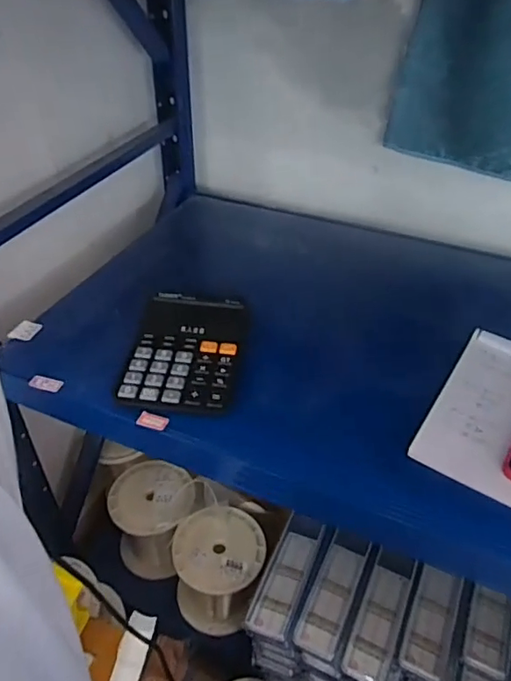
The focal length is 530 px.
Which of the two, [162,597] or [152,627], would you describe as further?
[162,597]

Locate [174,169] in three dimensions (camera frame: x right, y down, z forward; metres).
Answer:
(-0.143, -0.301, 0.936)

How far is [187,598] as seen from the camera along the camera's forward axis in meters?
0.874

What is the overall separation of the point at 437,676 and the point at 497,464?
1.088 ft

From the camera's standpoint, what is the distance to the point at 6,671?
145mm

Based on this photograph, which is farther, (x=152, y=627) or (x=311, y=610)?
(x=311, y=610)

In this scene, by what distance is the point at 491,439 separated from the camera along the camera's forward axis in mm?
514

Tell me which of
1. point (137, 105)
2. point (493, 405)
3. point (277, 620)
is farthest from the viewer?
point (137, 105)

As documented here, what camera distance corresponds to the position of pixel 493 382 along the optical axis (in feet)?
1.872

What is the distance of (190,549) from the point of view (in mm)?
789

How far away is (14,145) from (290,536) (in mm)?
637

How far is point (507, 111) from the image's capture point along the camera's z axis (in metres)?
0.680

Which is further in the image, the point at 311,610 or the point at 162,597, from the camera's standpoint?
the point at 162,597

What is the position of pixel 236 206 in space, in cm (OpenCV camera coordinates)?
(-3.2, -23.0, 91.1)

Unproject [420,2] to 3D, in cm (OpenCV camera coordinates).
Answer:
(21.4, -43.9, 68.9)

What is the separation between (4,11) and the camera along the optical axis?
1.885ft

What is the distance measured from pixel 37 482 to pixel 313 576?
0.415 metres

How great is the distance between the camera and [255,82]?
858mm

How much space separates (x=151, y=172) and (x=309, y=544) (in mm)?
656

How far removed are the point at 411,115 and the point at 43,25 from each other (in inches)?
19.86

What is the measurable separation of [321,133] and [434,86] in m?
0.195

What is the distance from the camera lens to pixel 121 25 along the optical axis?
74.4 centimetres

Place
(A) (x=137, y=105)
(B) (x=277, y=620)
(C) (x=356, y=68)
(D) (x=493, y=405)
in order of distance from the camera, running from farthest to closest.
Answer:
(A) (x=137, y=105) > (C) (x=356, y=68) > (B) (x=277, y=620) > (D) (x=493, y=405)
